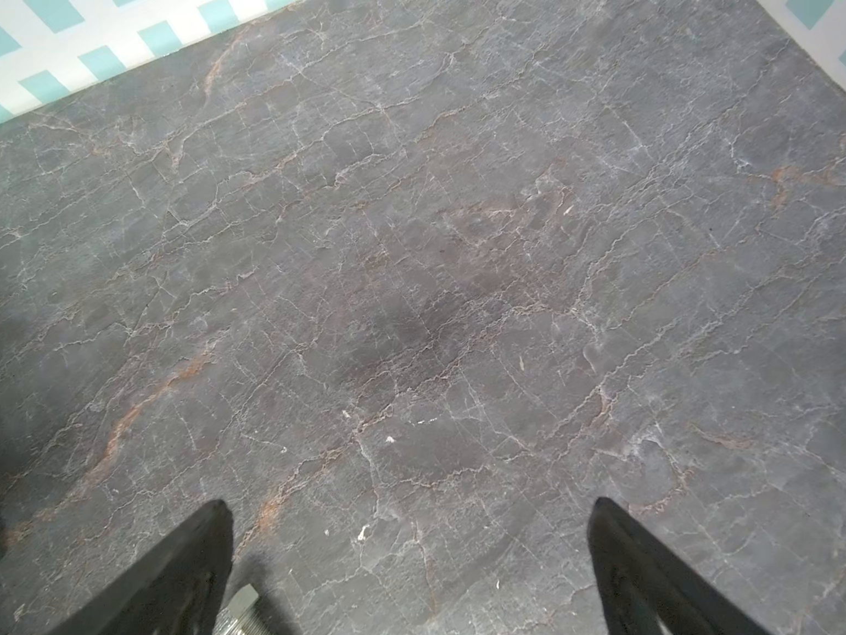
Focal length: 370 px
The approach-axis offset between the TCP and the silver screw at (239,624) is 4 centimetres.
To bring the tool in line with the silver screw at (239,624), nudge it left.
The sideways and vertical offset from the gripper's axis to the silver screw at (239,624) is 8 centimetres left and 12 centimetres down.
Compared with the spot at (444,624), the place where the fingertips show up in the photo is higher.
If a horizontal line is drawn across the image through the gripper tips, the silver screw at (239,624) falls below it.
